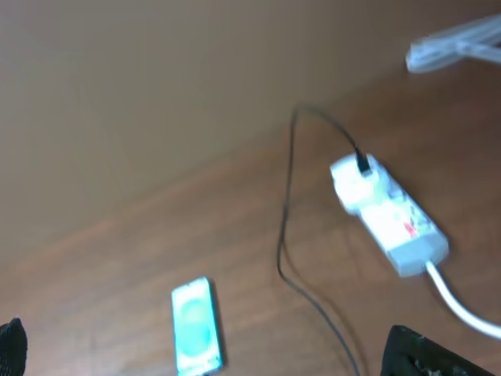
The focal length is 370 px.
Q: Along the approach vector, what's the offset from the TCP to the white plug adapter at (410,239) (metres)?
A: 0.324 m forward.
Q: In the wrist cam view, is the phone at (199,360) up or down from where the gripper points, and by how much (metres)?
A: Moving 0.331 m down aligns it.
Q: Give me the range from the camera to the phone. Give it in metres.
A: The depth is 0.508 m.
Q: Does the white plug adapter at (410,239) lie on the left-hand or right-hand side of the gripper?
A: Right, no doubt.
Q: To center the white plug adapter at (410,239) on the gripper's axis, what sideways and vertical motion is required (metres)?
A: It's 0.249 m right and 0.154 m down.
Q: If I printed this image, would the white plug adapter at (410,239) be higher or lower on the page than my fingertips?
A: In the image, the white plug adapter at (410,239) appears higher than the fingertips.
